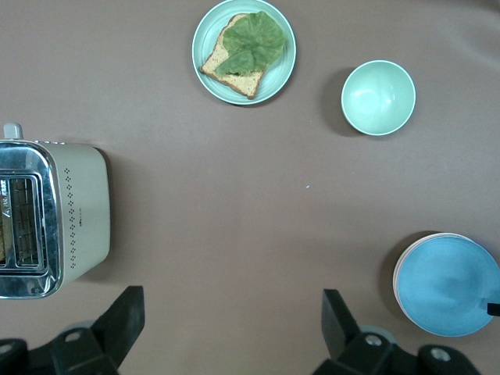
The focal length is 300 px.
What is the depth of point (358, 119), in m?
0.59
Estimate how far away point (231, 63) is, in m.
0.57
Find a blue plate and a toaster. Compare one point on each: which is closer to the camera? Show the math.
Blue plate: pixel (447, 276), depth ≈ 61.3 cm
Toaster: pixel (55, 187), depth ≈ 46.0 cm
Depths: 46.0 < 61.3
Answer: toaster
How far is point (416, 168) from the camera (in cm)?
61.1
